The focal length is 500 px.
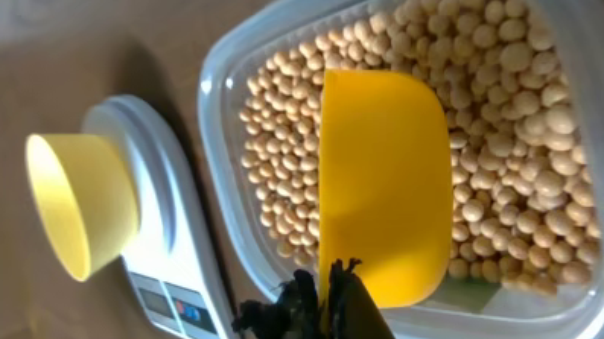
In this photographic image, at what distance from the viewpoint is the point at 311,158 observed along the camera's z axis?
20.2 cm

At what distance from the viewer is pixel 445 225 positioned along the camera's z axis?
119 mm

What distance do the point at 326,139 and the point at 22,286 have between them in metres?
1.144

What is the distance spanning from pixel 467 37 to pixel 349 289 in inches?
3.52

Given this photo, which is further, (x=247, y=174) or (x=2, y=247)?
(x=2, y=247)

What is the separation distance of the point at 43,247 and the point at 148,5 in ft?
2.001

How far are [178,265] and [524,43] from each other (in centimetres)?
32.7

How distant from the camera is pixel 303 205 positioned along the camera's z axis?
0.208 metres

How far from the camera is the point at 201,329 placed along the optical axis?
412 millimetres

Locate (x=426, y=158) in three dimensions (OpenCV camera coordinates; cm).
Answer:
(3.0, -0.3, 11.9)

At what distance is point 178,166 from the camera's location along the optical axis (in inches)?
14.49

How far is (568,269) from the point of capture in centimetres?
13.1

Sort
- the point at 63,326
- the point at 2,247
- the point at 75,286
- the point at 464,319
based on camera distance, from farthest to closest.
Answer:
the point at 2,247 > the point at 63,326 > the point at 75,286 > the point at 464,319

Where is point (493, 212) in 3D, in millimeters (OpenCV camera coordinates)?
(61, 13, 157)

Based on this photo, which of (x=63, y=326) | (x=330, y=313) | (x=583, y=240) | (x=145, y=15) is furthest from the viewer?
(x=63, y=326)

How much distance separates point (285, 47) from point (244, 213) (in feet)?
0.247

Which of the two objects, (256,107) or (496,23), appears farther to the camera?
(256,107)

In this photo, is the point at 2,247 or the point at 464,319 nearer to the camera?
the point at 464,319

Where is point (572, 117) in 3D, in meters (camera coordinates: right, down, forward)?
(0.067, -0.013, 0.119)

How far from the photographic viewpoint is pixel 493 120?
0.473ft

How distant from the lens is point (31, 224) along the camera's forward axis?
84.9cm

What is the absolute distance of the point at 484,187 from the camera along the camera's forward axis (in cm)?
15.5
